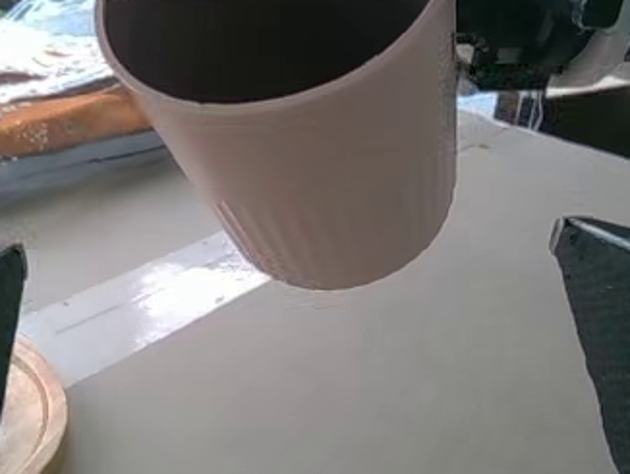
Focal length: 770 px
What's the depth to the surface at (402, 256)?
19.7 cm

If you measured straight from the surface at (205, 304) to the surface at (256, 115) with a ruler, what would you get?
29.9 cm

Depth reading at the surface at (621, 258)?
9.2 cm

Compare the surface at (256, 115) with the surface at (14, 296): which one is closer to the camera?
the surface at (14, 296)

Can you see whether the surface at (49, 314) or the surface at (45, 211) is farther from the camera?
the surface at (45, 211)

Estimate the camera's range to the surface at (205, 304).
41.8 cm

